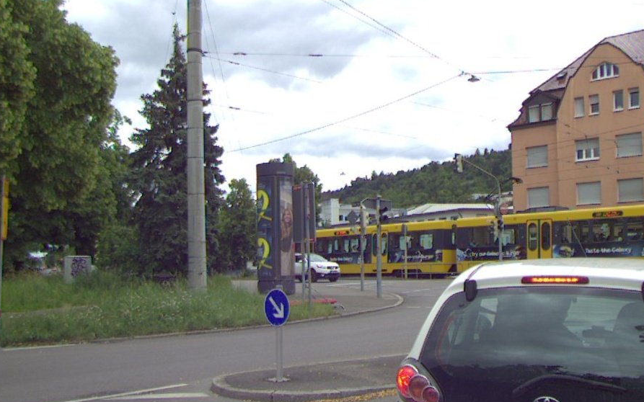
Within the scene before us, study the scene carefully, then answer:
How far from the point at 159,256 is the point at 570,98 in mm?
36388

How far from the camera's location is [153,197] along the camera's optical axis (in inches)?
1259

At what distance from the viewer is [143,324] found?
52.5 ft

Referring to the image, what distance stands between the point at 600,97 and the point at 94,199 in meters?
37.2

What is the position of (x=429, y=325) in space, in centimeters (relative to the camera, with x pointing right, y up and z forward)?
(51, -57, 337)

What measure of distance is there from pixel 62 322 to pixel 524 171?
4758 centimetres

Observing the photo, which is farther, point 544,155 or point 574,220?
point 544,155

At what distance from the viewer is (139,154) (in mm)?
32194

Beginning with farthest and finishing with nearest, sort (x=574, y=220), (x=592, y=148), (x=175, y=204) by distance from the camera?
(x=592, y=148) → (x=574, y=220) → (x=175, y=204)

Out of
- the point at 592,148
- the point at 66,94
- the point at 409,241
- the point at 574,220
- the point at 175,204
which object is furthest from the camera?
the point at 592,148

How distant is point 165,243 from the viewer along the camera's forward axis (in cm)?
3052

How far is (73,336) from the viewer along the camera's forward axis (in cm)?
1505

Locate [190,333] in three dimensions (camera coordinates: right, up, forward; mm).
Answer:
(-2787, -2684, 14800)

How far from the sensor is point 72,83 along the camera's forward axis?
61.2 ft

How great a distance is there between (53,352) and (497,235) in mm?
29253

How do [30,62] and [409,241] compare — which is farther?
[409,241]

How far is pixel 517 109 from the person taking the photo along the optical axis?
58.6 metres

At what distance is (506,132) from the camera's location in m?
58.4

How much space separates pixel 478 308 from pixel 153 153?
29.7 m

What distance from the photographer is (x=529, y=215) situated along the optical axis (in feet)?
125

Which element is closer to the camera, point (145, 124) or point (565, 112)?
point (145, 124)

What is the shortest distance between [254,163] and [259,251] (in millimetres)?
3244

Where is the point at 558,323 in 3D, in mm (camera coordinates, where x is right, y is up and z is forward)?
(1350, -678, 4055)
